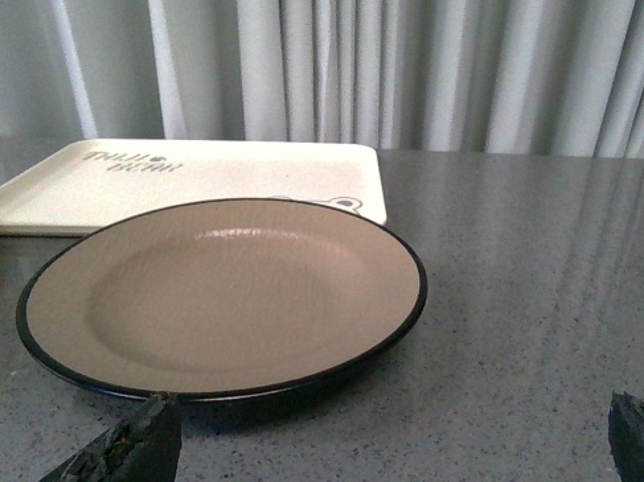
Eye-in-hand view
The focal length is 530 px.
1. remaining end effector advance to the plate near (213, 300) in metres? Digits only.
0.214
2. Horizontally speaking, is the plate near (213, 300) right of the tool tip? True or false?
False.
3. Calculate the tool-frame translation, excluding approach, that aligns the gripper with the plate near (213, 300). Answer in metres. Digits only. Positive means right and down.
(-0.091, 0.106)
